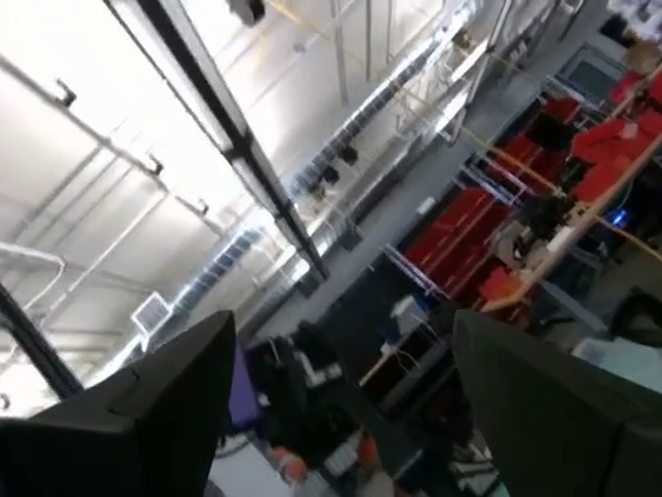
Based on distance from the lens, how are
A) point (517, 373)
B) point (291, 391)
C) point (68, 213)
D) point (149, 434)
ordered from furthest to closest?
point (68, 213) > point (291, 391) > point (517, 373) > point (149, 434)

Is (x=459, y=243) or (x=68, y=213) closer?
(x=68, y=213)

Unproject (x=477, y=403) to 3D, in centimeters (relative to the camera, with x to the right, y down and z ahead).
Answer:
(3.1, 3.2, 9.5)

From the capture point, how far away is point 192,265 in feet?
13.436

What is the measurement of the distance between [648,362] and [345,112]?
12.717 ft

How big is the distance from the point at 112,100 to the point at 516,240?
2.485m

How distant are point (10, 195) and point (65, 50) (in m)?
0.880

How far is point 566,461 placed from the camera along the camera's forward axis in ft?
0.227

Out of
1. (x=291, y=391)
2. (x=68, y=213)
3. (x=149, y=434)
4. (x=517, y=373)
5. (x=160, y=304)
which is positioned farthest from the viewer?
(x=160, y=304)

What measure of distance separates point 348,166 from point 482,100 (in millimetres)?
1779

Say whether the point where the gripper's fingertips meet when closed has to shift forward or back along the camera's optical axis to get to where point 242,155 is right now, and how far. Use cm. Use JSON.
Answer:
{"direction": "forward", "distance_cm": 229.2}

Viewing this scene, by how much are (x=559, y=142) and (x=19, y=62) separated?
381.5 centimetres

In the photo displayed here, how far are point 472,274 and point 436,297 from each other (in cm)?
42.9

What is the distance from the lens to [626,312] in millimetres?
734

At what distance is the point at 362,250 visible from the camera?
4971mm

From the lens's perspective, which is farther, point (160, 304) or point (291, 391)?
point (160, 304)

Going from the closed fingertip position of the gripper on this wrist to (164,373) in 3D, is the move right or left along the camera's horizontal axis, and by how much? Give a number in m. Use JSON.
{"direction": "left", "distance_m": 0.029}

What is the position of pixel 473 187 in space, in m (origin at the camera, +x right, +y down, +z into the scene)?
(1.463, -0.632, 4.717)

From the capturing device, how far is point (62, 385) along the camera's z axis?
2.546 feet

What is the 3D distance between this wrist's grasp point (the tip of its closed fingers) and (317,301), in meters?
4.837

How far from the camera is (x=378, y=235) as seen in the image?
196.02 inches

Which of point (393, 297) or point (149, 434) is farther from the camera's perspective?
point (393, 297)

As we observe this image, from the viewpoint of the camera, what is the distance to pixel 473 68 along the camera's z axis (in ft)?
16.728

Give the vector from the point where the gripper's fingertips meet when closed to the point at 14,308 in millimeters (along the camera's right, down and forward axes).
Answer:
(-621, 98, 714)

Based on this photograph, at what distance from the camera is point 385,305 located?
182.50 inches

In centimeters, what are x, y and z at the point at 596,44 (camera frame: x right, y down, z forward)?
(290.6, -223.4, 508.8)

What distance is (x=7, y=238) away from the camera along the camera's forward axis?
8.316 ft
